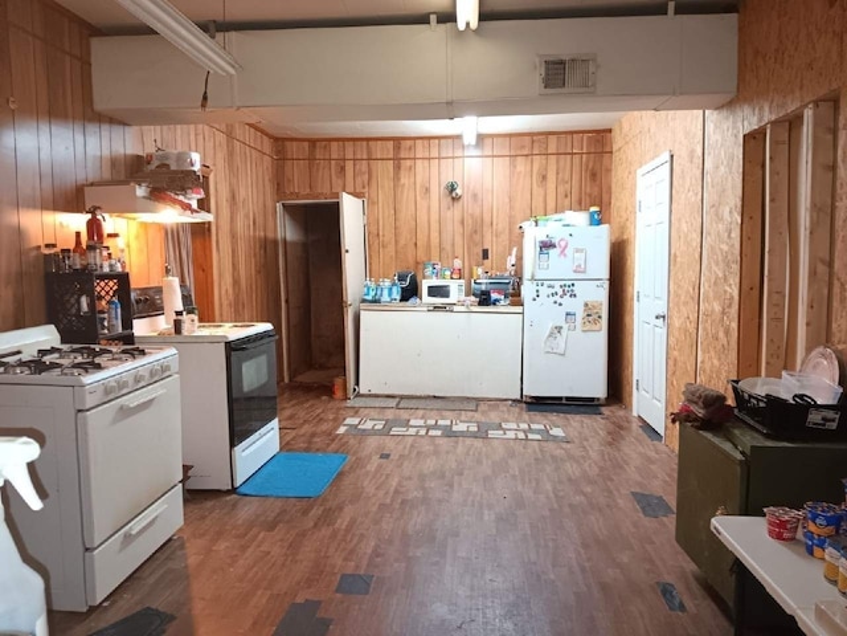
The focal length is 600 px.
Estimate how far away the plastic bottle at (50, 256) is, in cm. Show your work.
Edge pixels: (50, 243), (51, 272)
True size ≈ 14.8 cm
Apparent size = √((51 - 50)² + (272 - 243)²) = 29 px
Depth = focal length · true size / apparent size = 600 · 14.8 / 29 = 306.2 cm
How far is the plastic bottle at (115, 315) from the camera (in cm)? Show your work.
Edge pixels: (114, 296), (115, 333)
True size ≈ 20.9 cm
Apparent size = √((115 - 114)² + (333 - 296)²) = 37 px
Depth = focal length · true size / apparent size = 600 · 20.9 / 37 = 338.9 cm
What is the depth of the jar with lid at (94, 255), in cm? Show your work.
Edge pixels: (94, 242), (93, 271)
True size ≈ 14.8 cm
Apparent size = √((94 - 93)² + (271 - 242)²) = 29 px
Depth = focal length · true size / apparent size = 600 · 14.8 / 29 = 306.2 cm
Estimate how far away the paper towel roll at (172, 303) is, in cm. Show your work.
Edge pixels: (167, 275), (171, 325)
True size ≈ 31.5 cm
Apparent size = √((171 - 167)² + (325 - 275)²) = 50 px
Depth = focal length · true size / apparent size = 600 · 31.5 / 50 = 378.0 cm
